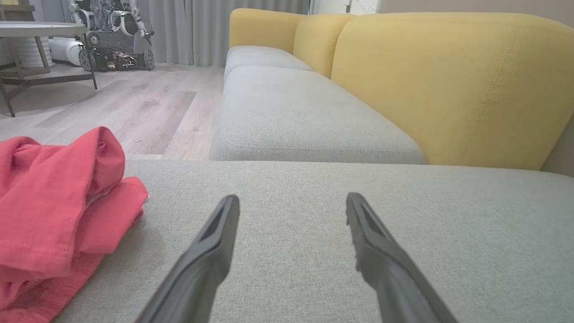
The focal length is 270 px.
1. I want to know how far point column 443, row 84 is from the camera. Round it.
72 centimeters
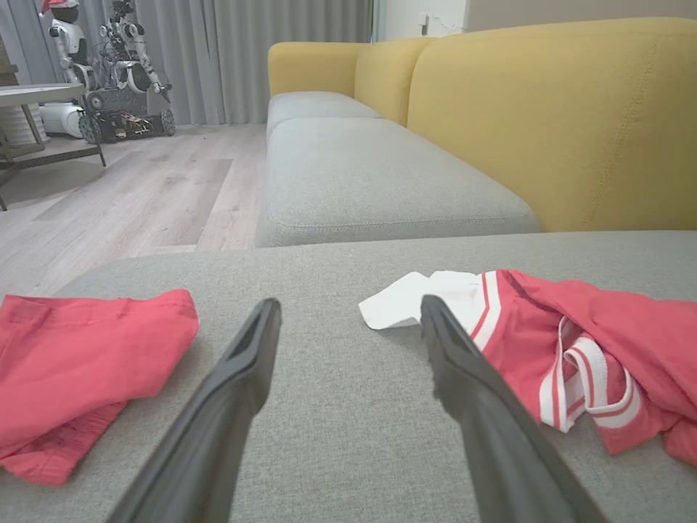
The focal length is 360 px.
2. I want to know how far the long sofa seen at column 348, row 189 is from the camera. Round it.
71 centimeters
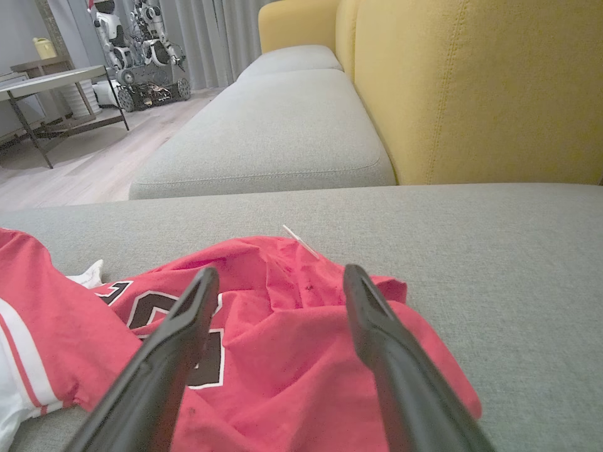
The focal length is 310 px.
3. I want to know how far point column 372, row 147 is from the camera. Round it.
65 centimeters
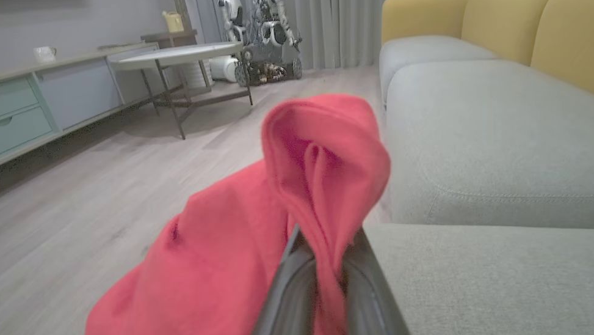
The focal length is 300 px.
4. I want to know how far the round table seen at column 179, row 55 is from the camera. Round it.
169 centimeters
